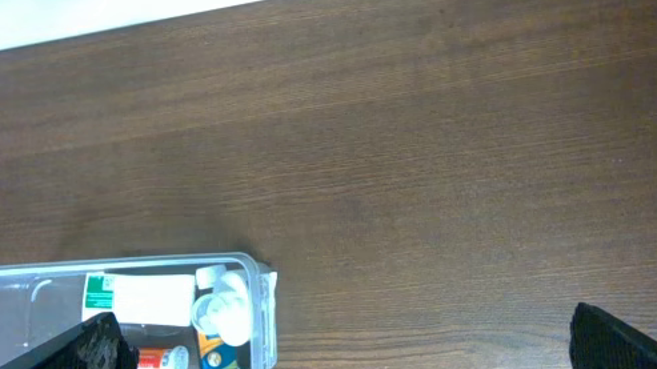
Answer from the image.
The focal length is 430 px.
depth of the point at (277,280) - 0.466 m
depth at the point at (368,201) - 0.466 m
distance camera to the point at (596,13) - 0.467 m
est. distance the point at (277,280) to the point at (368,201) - 0.129 m
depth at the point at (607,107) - 0.449 m
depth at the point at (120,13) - 0.524 m
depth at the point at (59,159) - 0.528 m
